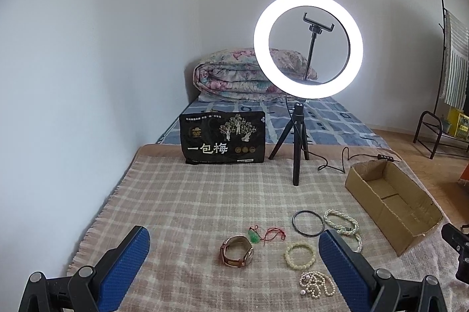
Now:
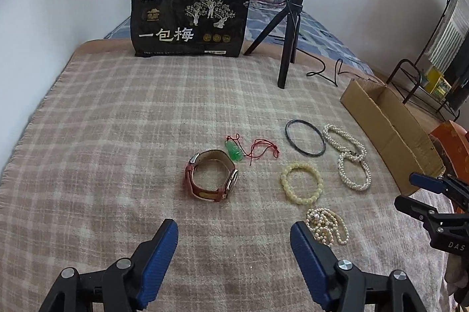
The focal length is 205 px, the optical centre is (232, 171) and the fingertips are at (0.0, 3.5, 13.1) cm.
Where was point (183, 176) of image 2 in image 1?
[219, 252]
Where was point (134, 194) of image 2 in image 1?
[187, 260]
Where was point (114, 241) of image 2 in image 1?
[171, 286]
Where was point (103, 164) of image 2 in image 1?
[167, 241]
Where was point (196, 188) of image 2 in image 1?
[226, 258]
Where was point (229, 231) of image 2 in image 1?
[245, 284]
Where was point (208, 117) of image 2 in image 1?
[238, 214]
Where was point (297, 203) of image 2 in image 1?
[294, 269]
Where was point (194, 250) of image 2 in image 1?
[222, 294]
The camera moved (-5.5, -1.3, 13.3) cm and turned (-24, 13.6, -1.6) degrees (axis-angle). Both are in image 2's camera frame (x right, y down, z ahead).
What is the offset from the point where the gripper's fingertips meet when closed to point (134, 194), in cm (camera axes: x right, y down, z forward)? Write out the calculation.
Match in image 1: (187, 260)
Lens distortion: too large to triangulate
Estimated depth ≈ 20.3 cm
Right of the camera ≈ -10.6 cm
Down from the camera ≈ 2.5 cm
Offset = (right, down, depth) - fingertips = (-10.6, 2.5, 20.3) - (0.0, 3.5, 13.1) = (-10.6, -1.0, 7.2) cm
Would closing now pinch that exact spot? no
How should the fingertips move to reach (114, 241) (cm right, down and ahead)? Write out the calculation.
Match in image 1: (171, 286)
Lens distortion: too large to triangulate
Estimated depth ≈ 17.3 cm
Right of the camera ≈ -11.9 cm
Down from the camera ≈ 7.1 cm
Offset = (right, down, depth) - fingertips = (-11.9, 7.1, 17.3) - (0.0, 3.5, 13.1) = (-11.9, 3.6, 4.2) cm
Would closing now pinch that exact spot? no
